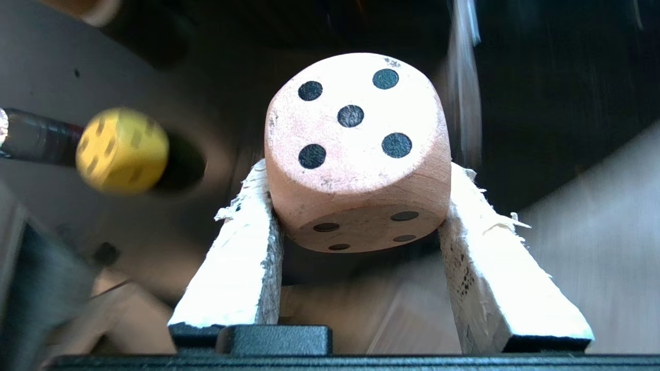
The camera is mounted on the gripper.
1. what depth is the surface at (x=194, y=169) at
The depth is 30.3 cm.
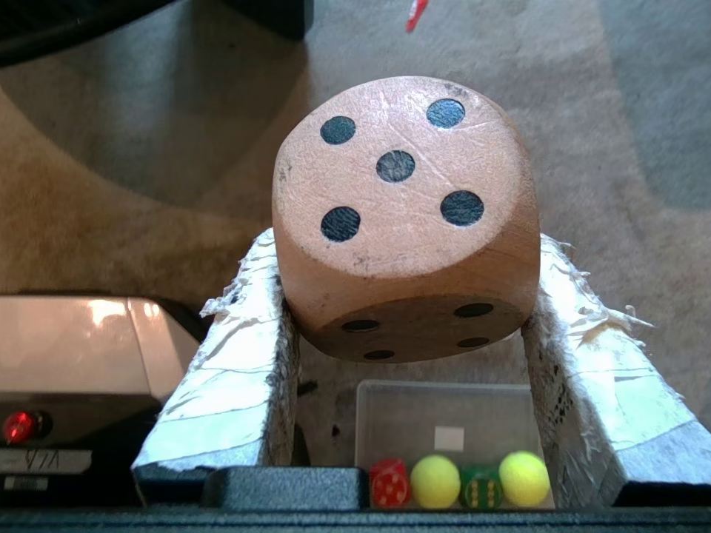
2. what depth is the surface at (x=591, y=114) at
The depth is 72.7 cm.
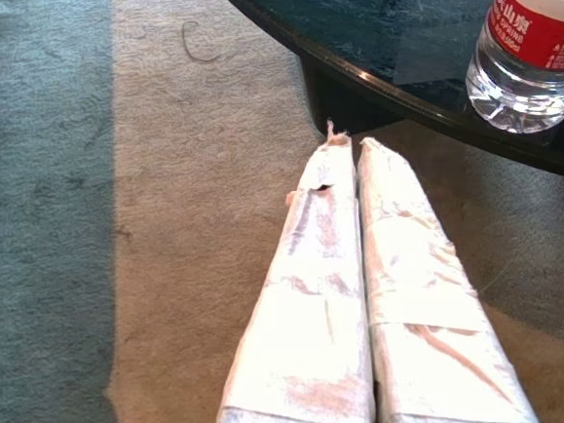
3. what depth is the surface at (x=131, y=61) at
The depth is 98.2 cm.
